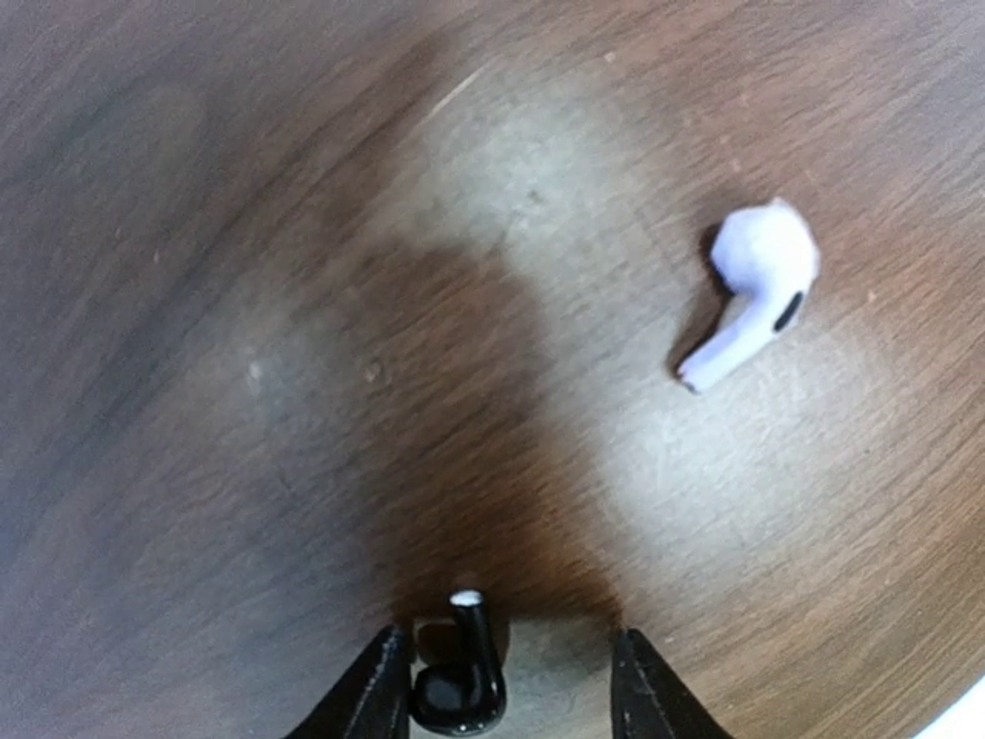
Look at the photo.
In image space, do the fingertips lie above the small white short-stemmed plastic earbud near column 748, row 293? No.
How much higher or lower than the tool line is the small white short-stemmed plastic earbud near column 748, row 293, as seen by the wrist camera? Relative to where the jaws point in the wrist view, the small white short-stemmed plastic earbud near column 748, row 293 is 2.7 inches up.
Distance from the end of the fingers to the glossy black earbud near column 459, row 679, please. The gap between the jaw tips and the glossy black earbud near column 459, row 679 is about 0.5 inches.
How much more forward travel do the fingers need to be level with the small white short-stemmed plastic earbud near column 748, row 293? The small white short-stemmed plastic earbud near column 748, row 293 lies ahead of the gripper tips, along the gripper axis, by 0.5 inches.
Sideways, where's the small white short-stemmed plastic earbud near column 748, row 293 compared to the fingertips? Centering the tool tip on the small white short-stemmed plastic earbud near column 748, row 293 calls for a sideways translation of 1.5 inches to the right.
